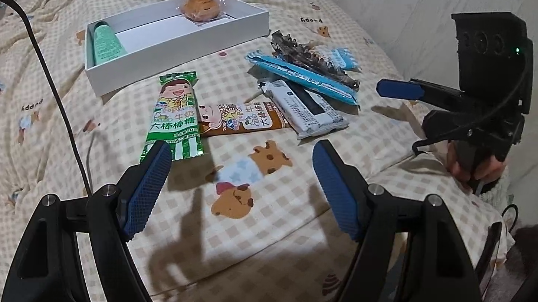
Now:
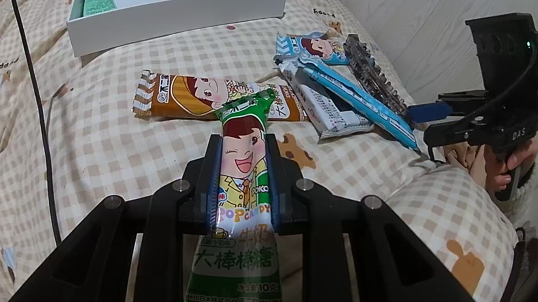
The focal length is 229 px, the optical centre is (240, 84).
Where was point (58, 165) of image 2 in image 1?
[95, 182]
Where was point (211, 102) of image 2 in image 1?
[208, 123]
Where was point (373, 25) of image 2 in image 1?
[365, 19]
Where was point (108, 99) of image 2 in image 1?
[130, 129]
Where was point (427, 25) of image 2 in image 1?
[417, 11]
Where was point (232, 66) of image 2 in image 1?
[225, 91]
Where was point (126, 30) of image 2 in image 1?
[135, 70]
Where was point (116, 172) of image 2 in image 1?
hidden
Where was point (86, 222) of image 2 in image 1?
on the gripper
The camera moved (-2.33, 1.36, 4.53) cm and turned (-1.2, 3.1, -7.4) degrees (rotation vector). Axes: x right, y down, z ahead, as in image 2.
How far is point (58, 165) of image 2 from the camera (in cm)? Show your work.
Match in image 1: (95, 182)
Lens distortion: too large to triangulate
Estimated depth ≈ 11.4 cm
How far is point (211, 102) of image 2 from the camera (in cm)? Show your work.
Match in image 1: (208, 123)
Lens distortion: small
With the camera's turn undone = (208, 123) rotated by (1.2, -3.1, 7.4) degrees = (191, 113)
Shift in x = 191 − 211 = -20 px
Pixels from centre = 191 − 240 = -49 px
Depth = (focal length × move right − pixels from centre × move ahead) ÷ shift = (229 × (-2.33) − (-49) × 4.53) ÷ (-20) = (-533.57 − (-221.97)) ÷ (-20) = -311.6 ÷ (-20) = 15.6 cm
